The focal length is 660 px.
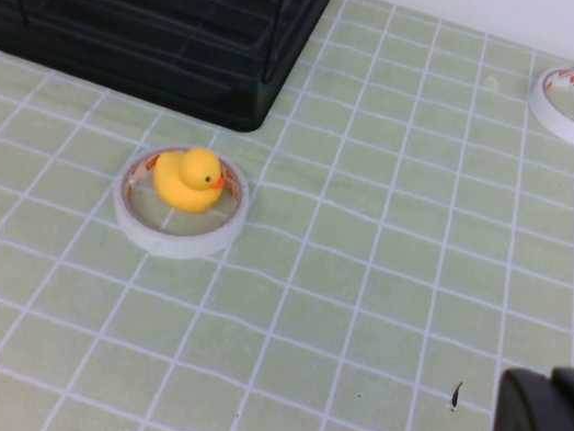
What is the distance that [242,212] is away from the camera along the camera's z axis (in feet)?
1.484

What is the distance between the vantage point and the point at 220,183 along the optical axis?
1.489 ft

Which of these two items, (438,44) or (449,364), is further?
(438,44)

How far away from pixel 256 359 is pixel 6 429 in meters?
0.143

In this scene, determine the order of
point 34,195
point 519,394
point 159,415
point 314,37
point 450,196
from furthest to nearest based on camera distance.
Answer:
point 314,37
point 450,196
point 34,195
point 159,415
point 519,394

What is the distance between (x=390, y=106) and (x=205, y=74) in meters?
0.165

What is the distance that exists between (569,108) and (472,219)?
190mm

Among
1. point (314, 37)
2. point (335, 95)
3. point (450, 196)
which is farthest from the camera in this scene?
point (314, 37)

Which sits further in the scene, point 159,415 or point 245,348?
point 245,348

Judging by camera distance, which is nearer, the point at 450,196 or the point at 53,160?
the point at 53,160

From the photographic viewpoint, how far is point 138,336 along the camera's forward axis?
399mm

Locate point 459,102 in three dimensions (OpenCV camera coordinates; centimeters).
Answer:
(15.3, -10.0, 59.7)

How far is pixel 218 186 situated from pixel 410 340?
0.535 feet

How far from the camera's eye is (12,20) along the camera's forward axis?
52.6 cm

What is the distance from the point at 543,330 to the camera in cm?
44.9

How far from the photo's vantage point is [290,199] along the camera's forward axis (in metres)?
0.489

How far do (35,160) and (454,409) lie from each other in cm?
32.9

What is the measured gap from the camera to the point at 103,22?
53.9 centimetres

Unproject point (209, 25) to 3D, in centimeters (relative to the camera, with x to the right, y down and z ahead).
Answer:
(-6.8, -16.6, 59.1)

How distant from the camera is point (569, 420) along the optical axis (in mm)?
95

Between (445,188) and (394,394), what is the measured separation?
0.188 metres

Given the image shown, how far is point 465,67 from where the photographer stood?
0.632 m

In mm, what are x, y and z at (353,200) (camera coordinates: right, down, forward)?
(50, -12, 500)
